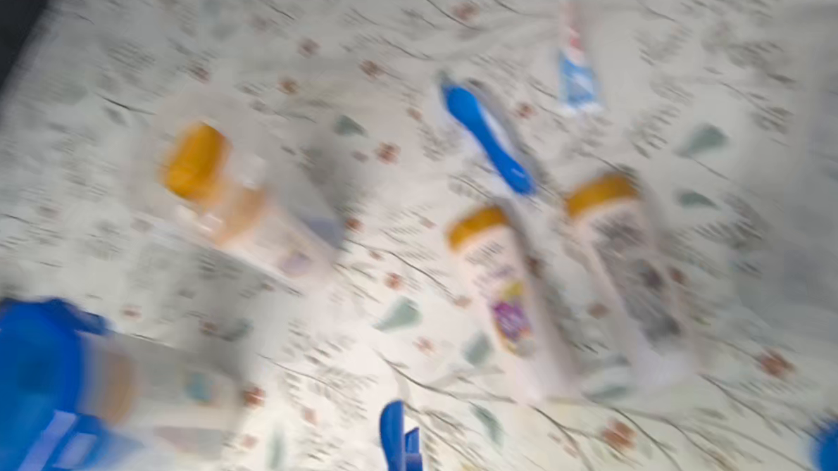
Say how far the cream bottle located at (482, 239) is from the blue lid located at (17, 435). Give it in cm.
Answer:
26.4 centimeters
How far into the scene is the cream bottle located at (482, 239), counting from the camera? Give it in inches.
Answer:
12.3 inches
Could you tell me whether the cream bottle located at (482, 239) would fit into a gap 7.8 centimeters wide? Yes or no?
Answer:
Yes
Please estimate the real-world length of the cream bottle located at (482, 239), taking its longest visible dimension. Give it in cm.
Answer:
12.1 centimeters
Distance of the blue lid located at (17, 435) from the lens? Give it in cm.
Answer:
21.9 centimeters
